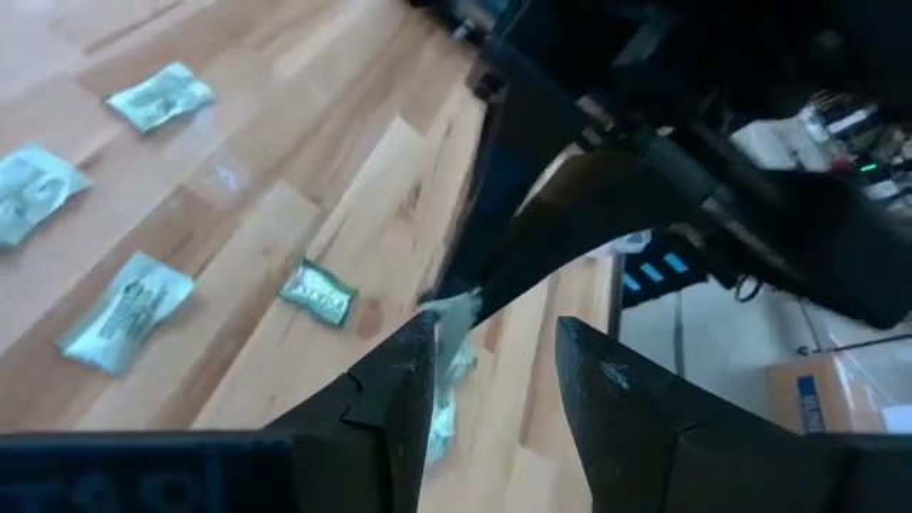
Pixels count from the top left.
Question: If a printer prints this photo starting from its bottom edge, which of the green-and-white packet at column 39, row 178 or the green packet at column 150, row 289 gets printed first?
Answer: the green packet

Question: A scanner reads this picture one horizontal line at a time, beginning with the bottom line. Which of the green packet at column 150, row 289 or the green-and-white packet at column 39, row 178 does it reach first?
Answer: the green packet

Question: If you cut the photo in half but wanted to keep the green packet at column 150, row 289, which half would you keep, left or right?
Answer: left

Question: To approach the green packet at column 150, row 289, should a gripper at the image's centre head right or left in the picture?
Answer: left

